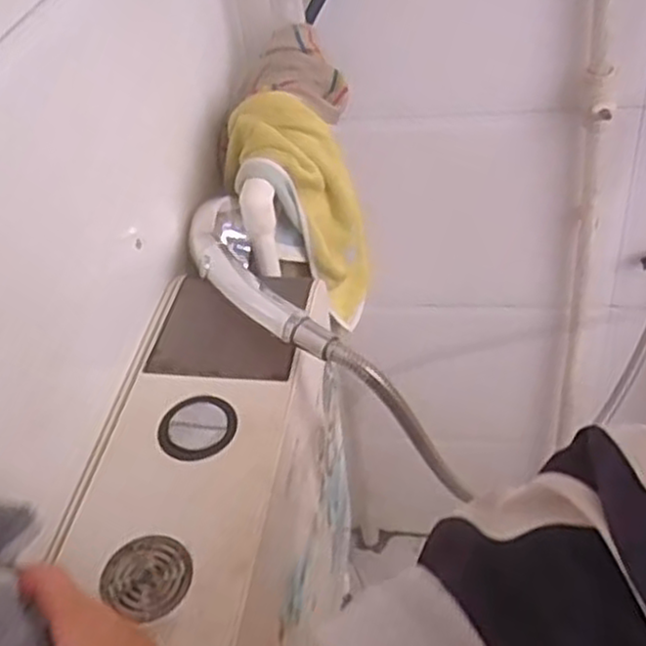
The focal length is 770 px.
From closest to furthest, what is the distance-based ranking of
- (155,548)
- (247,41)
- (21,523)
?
(21,523) → (155,548) → (247,41)

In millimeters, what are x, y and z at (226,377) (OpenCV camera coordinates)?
(-71, 40, 565)

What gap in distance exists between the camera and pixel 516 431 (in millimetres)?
1243

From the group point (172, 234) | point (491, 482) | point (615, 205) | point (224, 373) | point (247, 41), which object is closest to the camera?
point (224, 373)

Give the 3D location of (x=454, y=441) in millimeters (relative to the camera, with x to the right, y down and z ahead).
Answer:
(216, 193, 1279)

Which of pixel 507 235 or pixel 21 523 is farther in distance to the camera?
pixel 507 235

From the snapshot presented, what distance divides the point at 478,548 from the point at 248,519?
0.172m

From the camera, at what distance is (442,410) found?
48.69 inches

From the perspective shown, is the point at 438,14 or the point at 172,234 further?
the point at 438,14

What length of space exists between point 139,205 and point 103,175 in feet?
0.137

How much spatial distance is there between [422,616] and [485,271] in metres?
0.745

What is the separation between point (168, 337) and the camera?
60.6 centimetres

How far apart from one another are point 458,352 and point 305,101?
0.565 m

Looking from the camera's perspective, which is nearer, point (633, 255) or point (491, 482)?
point (633, 255)

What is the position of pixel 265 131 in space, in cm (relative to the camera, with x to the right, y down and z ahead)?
(-5.0, -16.5, 64.8)

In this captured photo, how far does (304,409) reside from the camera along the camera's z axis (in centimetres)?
61.0

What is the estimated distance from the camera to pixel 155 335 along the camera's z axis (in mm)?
605

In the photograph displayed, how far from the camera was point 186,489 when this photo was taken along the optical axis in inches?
19.68

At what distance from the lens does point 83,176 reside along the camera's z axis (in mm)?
643

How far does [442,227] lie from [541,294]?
0.572 ft

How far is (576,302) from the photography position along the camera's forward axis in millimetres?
1053

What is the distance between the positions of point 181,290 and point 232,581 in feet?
0.872

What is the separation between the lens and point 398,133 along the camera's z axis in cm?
90.3
